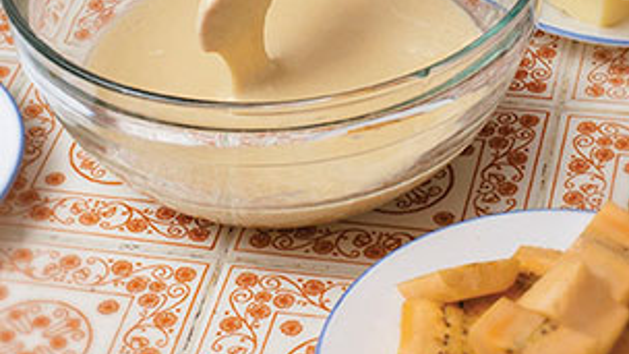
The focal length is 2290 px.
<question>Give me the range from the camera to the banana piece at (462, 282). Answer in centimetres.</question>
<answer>91.6 centimetres.</answer>
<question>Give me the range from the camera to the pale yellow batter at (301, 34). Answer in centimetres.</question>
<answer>107.3 centimetres.</answer>
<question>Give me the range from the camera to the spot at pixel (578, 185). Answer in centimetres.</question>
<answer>103.0 centimetres.</answer>
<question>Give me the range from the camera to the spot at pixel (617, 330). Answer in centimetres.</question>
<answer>87.9 centimetres.</answer>
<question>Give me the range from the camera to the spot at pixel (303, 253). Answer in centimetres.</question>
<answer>100.2 centimetres.</answer>
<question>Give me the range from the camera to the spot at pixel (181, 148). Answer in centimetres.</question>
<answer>96.0 centimetres.</answer>
